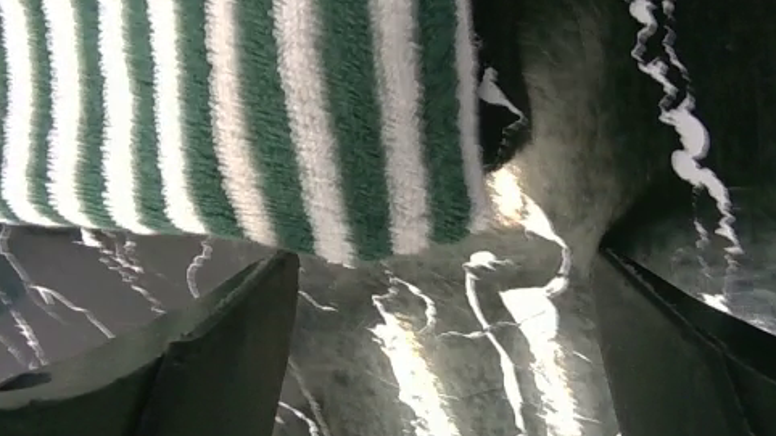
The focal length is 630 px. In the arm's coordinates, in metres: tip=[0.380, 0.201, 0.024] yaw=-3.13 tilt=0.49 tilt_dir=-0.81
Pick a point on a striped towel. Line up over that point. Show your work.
Striped towel: pixel (203, 31)
Where the gripper would land: (463, 233)
Error right in the image ~ -0.041 m
Error up in the image ~ 0.057 m
Image right, in the arm's axes = (cos(yaw), sin(yaw)) = (cos(-3.13), sin(-3.13)) = (-1.000, -0.012)
Image up, in the arm's axes = (-sin(yaw), cos(yaw)) = (0.012, -1.000)
Move = error right * image right + error up * image up = -0.041 * (-1.000, -0.012) + 0.057 * (0.012, -1.000) = (0.042, -0.057) m
New position = tip + move = (0.380, 0.201) + (0.042, -0.057) = (0.422, 0.144) m
Distance to move = sqrt(0.042**2 + (-0.057)**2) = 0.071 m
Lined up to begin with (within 0.02 m)? 0.071 >= 0.02, so no
